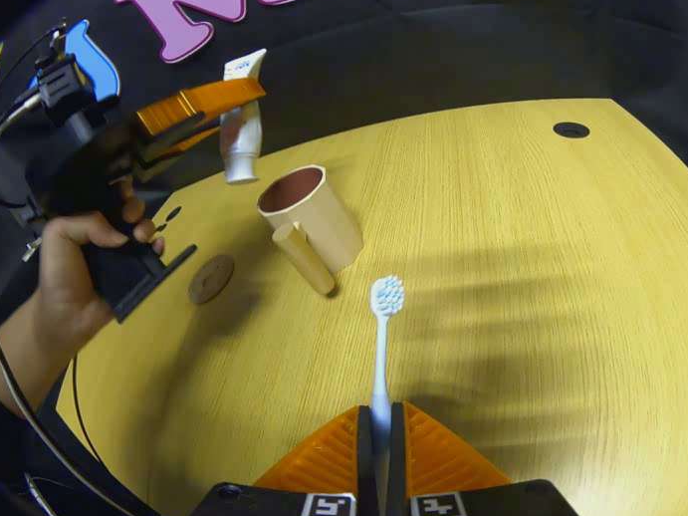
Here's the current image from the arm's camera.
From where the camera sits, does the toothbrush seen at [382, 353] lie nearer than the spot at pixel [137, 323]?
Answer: Yes
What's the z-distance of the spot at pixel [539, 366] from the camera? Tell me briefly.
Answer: Roughly 18.8cm from the viewpoint.
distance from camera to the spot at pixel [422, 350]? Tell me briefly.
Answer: Close to 24.0cm.
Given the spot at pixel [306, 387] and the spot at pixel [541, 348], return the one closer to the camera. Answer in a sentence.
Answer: The spot at pixel [541, 348] is the nearer one.
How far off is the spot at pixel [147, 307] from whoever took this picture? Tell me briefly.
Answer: Depth: 48.3cm.
